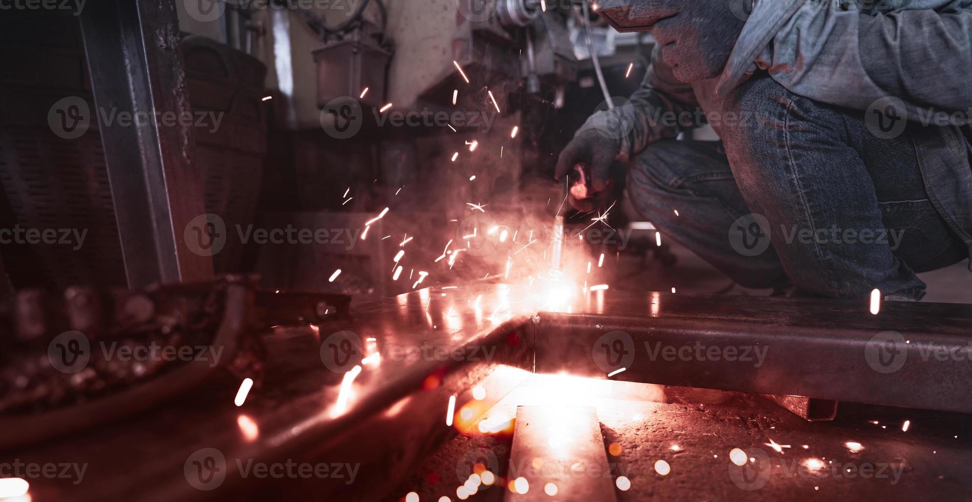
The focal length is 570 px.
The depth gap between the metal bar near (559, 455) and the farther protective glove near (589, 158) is 542 mm.
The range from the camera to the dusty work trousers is 885 mm.
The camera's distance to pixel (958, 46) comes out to 761 mm.
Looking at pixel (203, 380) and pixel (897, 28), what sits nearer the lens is pixel (203, 380).
